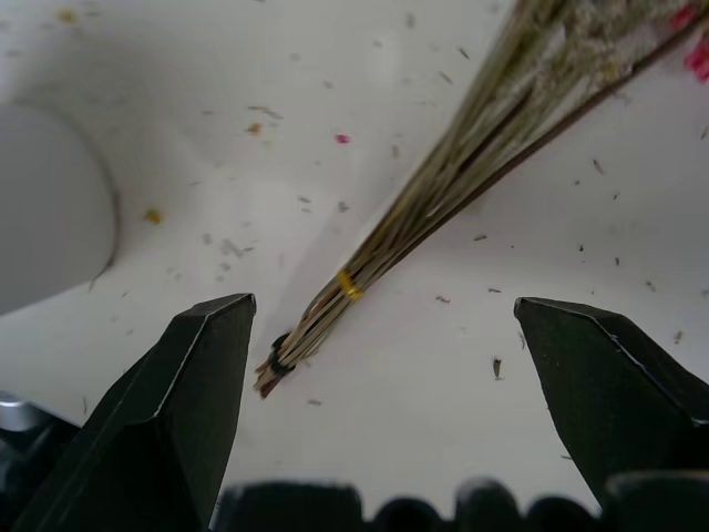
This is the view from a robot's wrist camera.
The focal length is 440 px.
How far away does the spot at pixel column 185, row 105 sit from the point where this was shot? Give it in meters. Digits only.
0.151
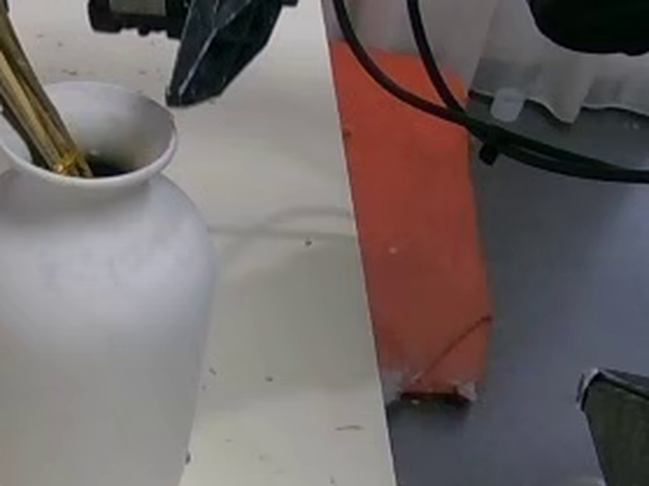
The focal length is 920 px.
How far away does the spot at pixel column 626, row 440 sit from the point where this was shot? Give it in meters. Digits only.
0.099
